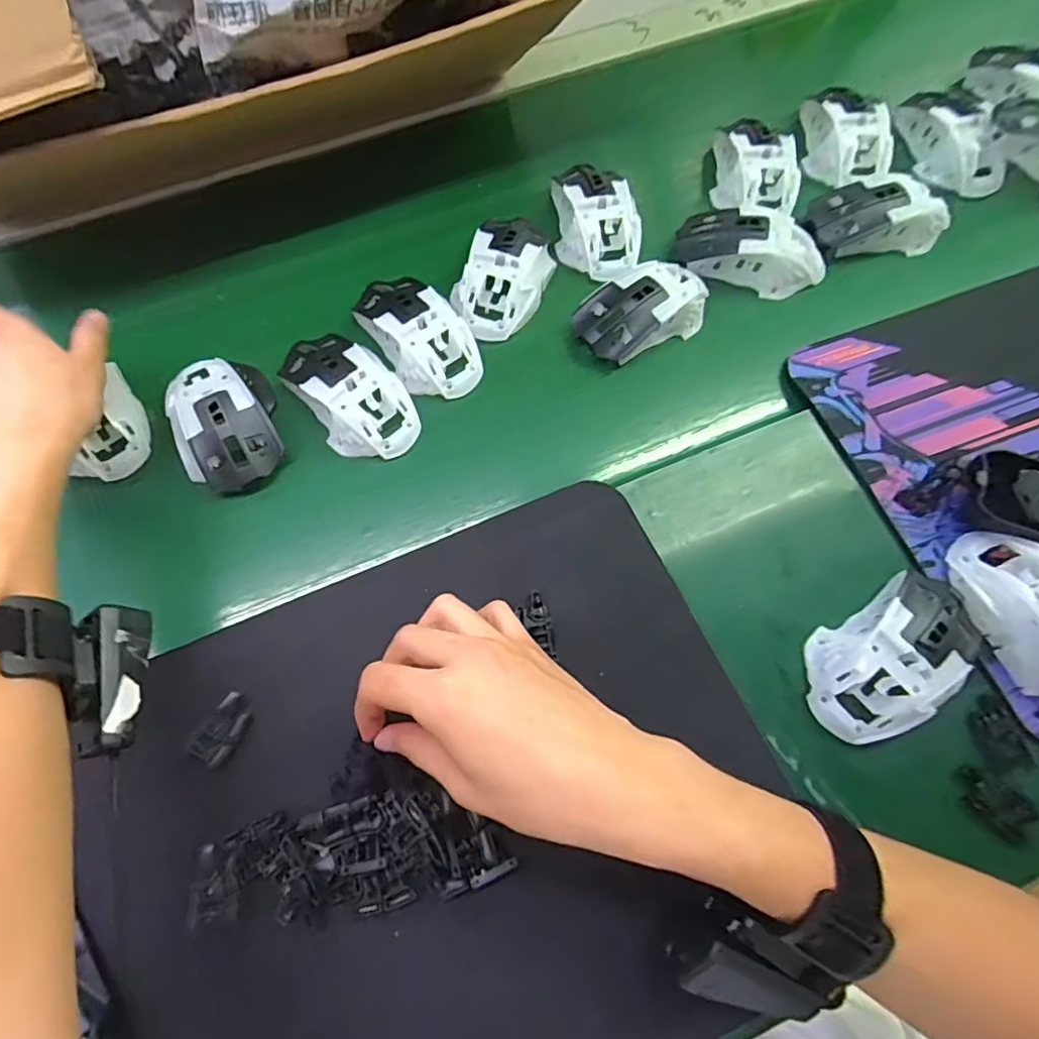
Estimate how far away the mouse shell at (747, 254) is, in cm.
46.1
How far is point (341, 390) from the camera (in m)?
0.405
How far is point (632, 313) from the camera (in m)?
0.425
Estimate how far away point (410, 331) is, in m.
0.423
